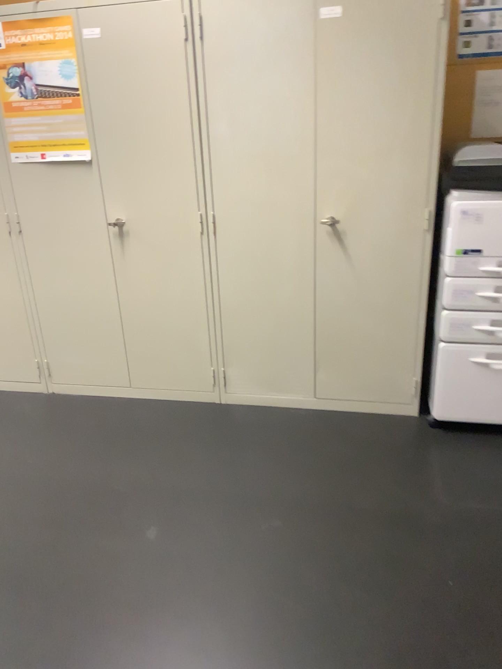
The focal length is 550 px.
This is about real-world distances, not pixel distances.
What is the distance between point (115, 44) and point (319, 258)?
1.28m

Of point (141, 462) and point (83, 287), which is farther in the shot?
point (83, 287)

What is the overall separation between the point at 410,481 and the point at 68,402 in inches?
71.6

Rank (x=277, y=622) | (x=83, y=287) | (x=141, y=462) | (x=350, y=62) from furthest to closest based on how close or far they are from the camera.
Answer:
(x=83, y=287) → (x=141, y=462) → (x=350, y=62) → (x=277, y=622)

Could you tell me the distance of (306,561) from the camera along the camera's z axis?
1.85 metres

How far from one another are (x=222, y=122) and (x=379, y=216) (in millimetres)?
796

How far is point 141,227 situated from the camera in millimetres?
2666

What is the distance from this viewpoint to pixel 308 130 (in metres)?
2.35

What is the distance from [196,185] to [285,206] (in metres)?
0.42

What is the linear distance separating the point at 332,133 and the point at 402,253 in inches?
23.8

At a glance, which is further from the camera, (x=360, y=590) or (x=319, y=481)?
(x=319, y=481)

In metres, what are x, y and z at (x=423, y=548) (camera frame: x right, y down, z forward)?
(0.59, 0.75, 1.88)

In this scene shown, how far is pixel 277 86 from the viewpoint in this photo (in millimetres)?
2307

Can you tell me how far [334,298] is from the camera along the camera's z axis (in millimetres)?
2596

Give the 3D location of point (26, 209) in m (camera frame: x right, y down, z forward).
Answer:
(-1.12, -0.59, 2.76)

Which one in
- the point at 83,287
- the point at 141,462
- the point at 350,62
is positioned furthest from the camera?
the point at 83,287

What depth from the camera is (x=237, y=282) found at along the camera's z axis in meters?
2.67

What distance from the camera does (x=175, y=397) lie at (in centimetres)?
297

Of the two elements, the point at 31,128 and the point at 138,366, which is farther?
the point at 138,366

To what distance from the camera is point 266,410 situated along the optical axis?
111 inches

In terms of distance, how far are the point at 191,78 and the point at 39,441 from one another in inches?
70.4

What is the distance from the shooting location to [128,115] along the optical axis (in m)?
2.47

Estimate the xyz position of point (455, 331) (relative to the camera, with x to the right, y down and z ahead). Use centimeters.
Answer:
(90, 2, 242)
